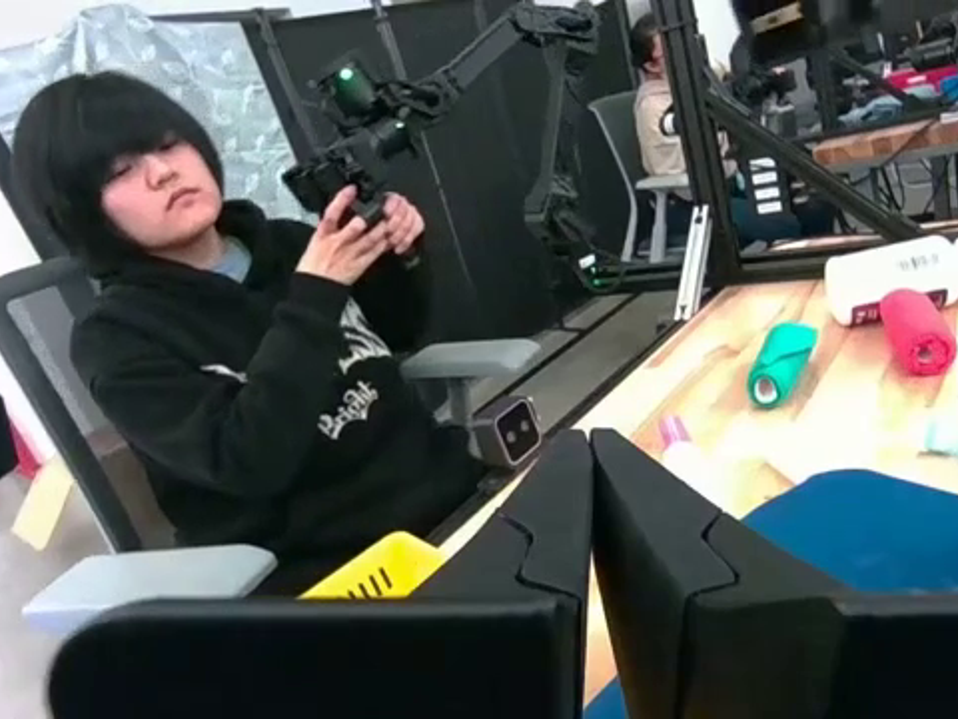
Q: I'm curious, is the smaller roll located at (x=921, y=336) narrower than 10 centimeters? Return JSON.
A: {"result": true}
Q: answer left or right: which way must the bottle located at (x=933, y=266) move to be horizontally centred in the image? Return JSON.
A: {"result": "left"}
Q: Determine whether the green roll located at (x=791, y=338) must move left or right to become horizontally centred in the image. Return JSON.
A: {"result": "left"}
